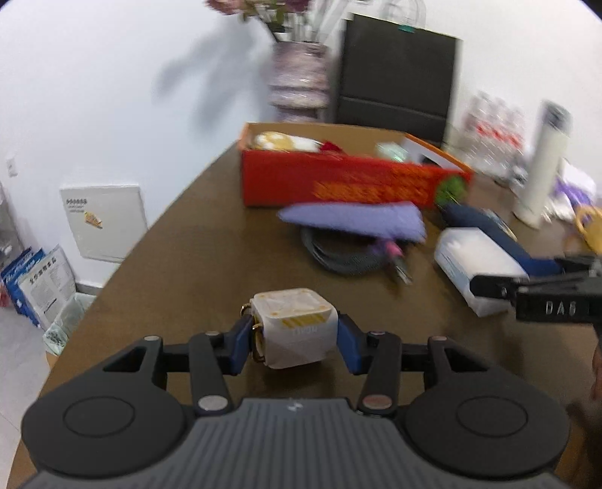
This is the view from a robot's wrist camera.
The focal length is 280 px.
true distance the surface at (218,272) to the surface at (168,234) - 8.9 centimeters.
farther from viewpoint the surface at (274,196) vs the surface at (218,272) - The surface at (274,196).
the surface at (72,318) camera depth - 66.2 centimeters.
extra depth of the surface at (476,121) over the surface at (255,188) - 23.8 centimeters.
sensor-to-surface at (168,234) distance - 27.8 centimeters.
